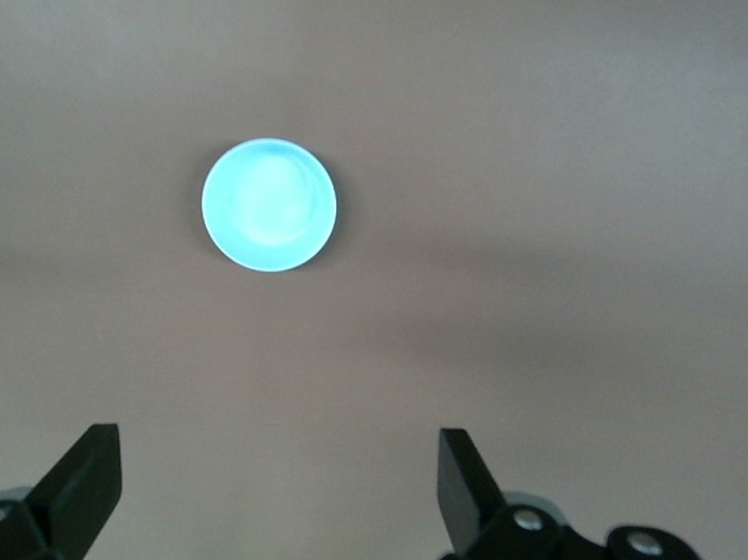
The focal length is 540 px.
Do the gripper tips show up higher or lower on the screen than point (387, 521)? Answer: Higher.
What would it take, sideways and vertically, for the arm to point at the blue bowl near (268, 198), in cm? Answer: Left: 3.5cm; up: 6.1cm.
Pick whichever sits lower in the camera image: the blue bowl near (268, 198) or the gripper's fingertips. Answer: The gripper's fingertips.
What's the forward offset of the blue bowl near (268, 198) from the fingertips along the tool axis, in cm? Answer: 36.6cm.
